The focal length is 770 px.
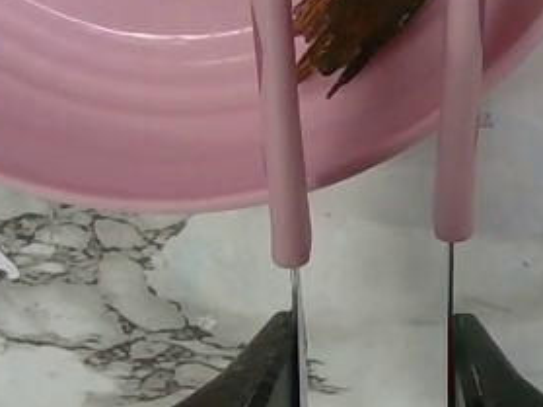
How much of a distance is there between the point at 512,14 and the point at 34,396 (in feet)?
0.57

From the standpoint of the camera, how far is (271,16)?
124 mm

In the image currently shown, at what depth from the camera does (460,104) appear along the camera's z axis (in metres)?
0.12

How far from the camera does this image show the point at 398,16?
143mm

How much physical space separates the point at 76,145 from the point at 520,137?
9.3cm

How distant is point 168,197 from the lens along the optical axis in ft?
0.53

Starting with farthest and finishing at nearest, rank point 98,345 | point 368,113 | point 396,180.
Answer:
point 98,345 > point 396,180 > point 368,113

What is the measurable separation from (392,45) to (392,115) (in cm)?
1.6

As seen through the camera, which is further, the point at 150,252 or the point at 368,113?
the point at 150,252

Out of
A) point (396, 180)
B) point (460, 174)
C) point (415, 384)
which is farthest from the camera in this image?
point (415, 384)

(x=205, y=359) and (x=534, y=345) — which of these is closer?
(x=534, y=345)

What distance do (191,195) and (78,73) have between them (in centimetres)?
4.0

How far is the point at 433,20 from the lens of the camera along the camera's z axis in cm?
14.1

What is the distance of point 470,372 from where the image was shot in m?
0.10

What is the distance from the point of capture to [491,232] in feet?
0.54

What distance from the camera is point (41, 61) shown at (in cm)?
17.6

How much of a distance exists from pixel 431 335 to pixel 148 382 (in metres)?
0.08

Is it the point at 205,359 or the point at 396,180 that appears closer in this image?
the point at 396,180

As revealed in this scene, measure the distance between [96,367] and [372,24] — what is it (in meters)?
0.13

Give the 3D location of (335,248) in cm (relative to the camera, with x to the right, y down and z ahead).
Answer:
(1.5, 1.1, 18.0)

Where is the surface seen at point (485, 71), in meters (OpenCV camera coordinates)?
(0.035, -0.022, 0.121)

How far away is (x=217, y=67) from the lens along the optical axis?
0.542ft

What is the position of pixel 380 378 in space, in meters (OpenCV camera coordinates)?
(0.028, 0.044, 0.191)
